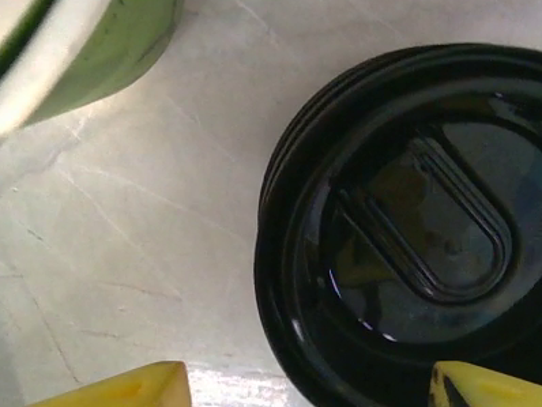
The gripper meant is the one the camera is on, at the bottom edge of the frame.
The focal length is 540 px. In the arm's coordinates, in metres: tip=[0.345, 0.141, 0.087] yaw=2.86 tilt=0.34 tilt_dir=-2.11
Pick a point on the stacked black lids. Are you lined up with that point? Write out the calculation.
Stacked black lids: pixel (471, 242)
Spot straight below the gripper: (299, 336)
Error right in the picture ≈ 0.043 m
Error up in the picture ≈ 0.016 m
Picture right, in the arm's axes = (cos(yaw), sin(yaw)) = (cos(2.86), sin(2.86)) = (-0.961, 0.278)
Picture up, in the arm's axes = (-sin(yaw), cos(yaw)) = (-0.278, -0.961)
Move = error right * picture right + error up * picture up = 0.043 * (-0.961, 0.278) + 0.016 * (-0.278, -0.961) = (-0.046, -0.003) m
New position = tip + move = (0.345, 0.141) + (-0.046, -0.003) = (0.299, 0.138) m
Distance to move = sqrt((-0.046)^2 + (-0.003)^2) = 0.046 m
Lined up (within 0.02 m)? 0.046 >= 0.02, so no
